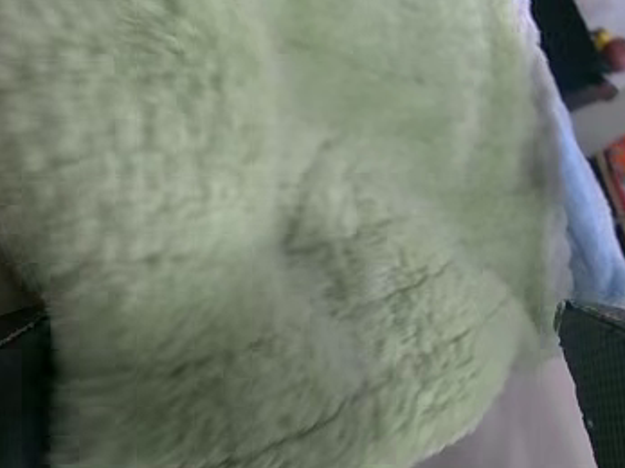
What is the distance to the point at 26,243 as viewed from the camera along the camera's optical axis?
0.080m

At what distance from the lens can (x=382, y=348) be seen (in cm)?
11.1

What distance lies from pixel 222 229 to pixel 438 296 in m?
0.052

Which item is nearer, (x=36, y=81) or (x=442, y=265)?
(x=36, y=81)

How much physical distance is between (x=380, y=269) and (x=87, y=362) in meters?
0.054

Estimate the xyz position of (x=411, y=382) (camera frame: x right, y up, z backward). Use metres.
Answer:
(0.015, -0.023, -0.113)

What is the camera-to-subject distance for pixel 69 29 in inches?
3.11

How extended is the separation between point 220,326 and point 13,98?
0.119 feet

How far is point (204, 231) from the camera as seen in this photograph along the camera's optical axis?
0.283ft

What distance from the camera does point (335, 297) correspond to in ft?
0.355

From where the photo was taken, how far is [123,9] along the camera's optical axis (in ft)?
0.262

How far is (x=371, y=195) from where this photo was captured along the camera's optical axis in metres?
0.127

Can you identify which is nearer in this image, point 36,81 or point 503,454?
point 36,81

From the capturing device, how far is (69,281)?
8.0cm

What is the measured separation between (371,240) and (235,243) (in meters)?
0.035

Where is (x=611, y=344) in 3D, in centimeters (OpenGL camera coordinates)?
(3.7, -1.4, -9.1)

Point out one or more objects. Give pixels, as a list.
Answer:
- towel [253,225]

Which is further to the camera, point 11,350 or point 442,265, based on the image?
point 442,265
